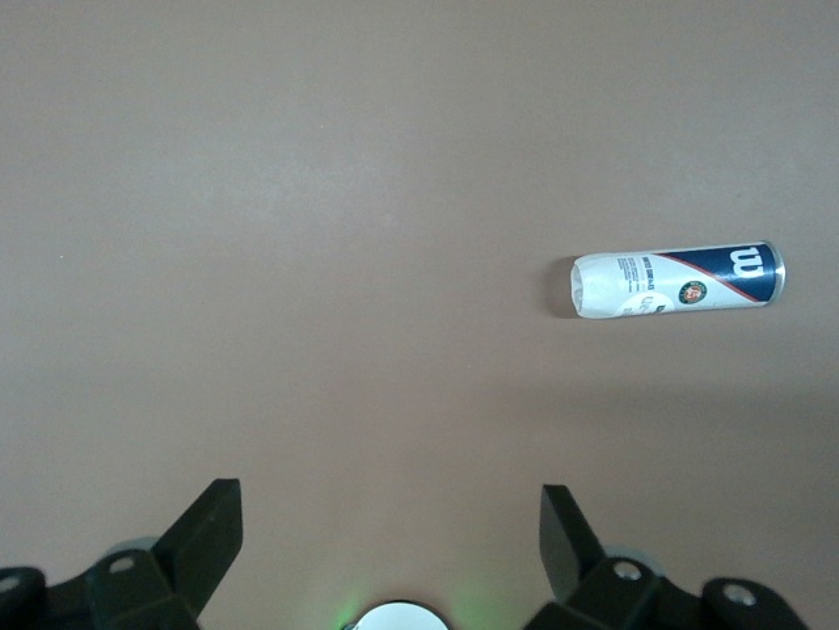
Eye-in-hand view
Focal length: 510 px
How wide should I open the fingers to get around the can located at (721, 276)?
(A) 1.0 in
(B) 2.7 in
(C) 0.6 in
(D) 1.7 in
B

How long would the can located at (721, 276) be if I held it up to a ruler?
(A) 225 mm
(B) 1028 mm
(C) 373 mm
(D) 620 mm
A

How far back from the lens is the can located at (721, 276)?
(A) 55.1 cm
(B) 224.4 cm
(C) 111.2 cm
A

